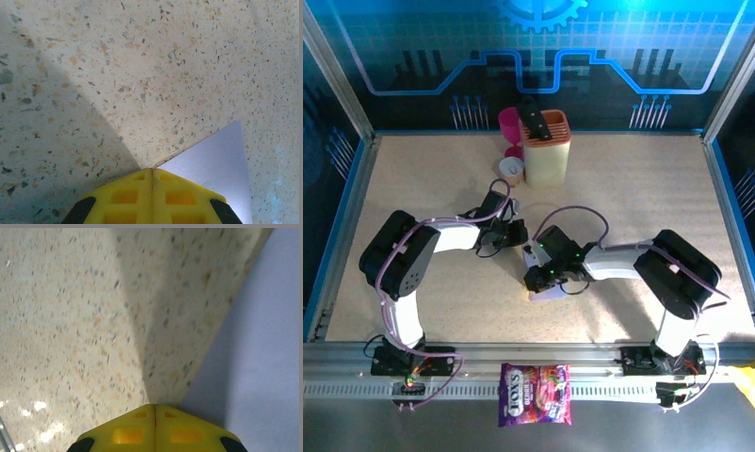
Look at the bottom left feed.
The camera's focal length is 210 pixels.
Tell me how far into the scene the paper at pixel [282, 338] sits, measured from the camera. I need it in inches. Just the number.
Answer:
2.6
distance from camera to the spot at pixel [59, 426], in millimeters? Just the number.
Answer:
145
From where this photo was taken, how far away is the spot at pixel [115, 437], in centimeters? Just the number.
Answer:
7.0
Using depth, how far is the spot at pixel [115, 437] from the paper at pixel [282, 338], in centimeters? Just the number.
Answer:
6.5
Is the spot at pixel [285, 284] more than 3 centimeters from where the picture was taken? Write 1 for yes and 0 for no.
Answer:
1
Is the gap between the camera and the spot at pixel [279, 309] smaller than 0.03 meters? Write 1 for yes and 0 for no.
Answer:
0
